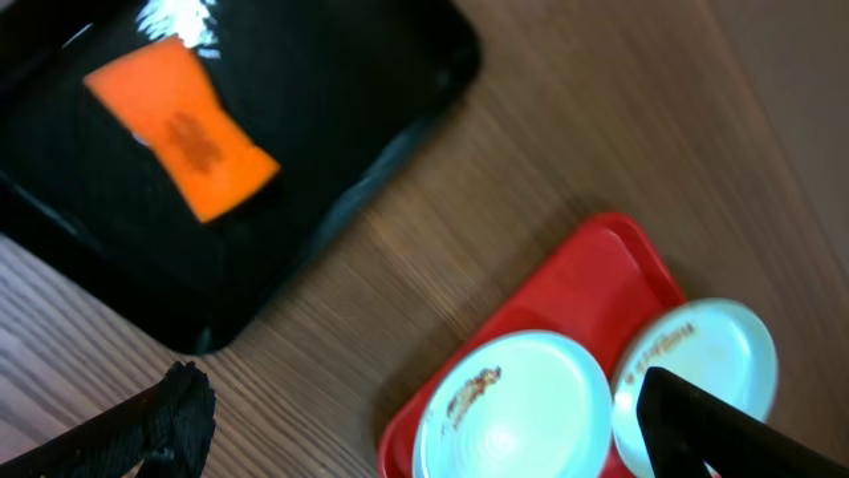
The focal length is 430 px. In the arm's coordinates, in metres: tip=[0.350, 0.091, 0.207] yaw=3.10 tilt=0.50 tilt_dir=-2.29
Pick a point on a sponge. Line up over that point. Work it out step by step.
Sponge: pixel (183, 126)
Spot straight below the gripper: (320, 266)
Offset right in the image ≈ -0.078 m
Offset up in the image ≈ 0.085 m
Image right, in the arm's axes = (cos(yaw), sin(yaw)) = (cos(3.10), sin(3.10)) = (-0.999, 0.042)
Image up, in the arm's axes = (-sin(yaw), cos(yaw)) = (-0.042, -0.999)
Move = offset right × image right + offset up × image up = -0.078 × (-0.999, 0.042) + 0.085 × (-0.042, -0.999) = (0.074, -0.088) m
New position = tip + move = (0.350, 0.091) + (0.074, -0.088) = (0.424, 0.003) m
Distance to move = √(0.074² + (-0.088)²) = 0.115 m
Already lined up (within 0.02 m)? 0.115 ≥ 0.02, so no
